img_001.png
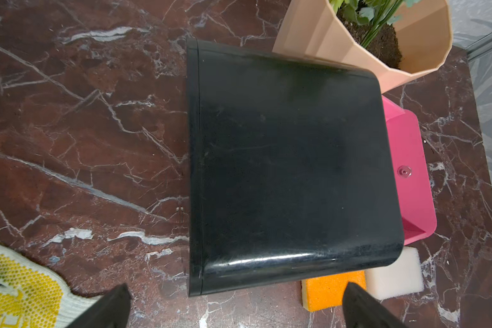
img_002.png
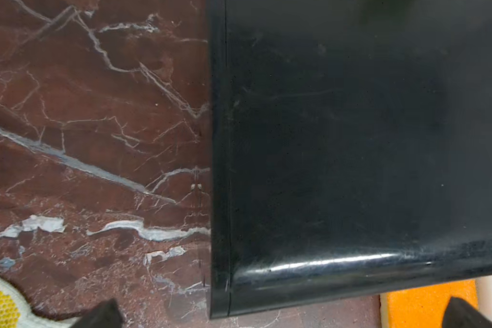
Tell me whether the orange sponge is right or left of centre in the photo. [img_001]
right
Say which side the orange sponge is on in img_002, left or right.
right
